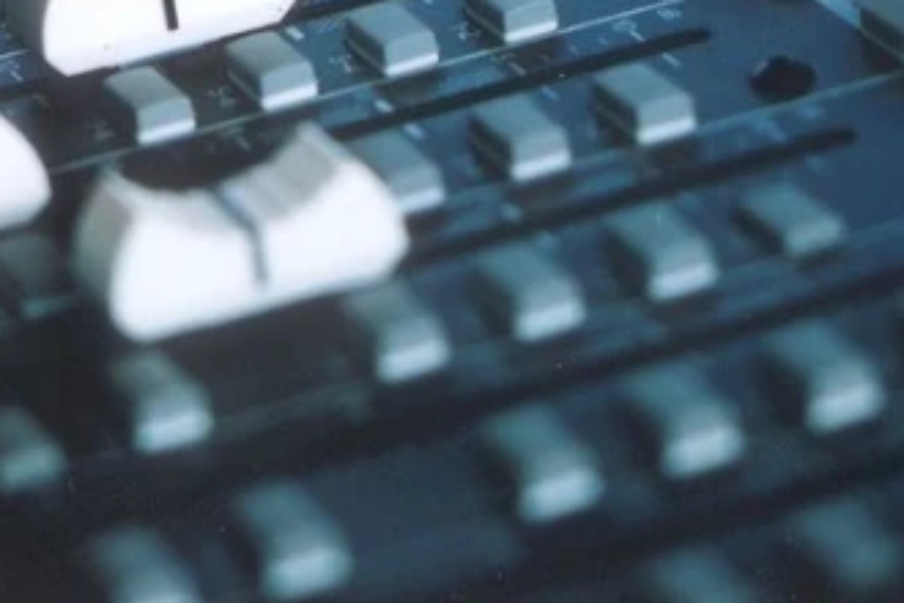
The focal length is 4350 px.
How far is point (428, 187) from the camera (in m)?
0.309
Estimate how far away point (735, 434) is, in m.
0.285
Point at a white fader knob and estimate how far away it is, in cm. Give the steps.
Pixel: (236, 239)
Edges: (75, 272), (398, 209)
Size in the image = sqrt((398 - 75)^2 + (272 - 209)^2) = 329 px
Actual size: about 2.3 cm
Depth = focal length * actual size / size in the image = 4350 * 2.3 / 329 = 30.4 cm
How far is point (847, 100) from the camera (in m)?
0.316
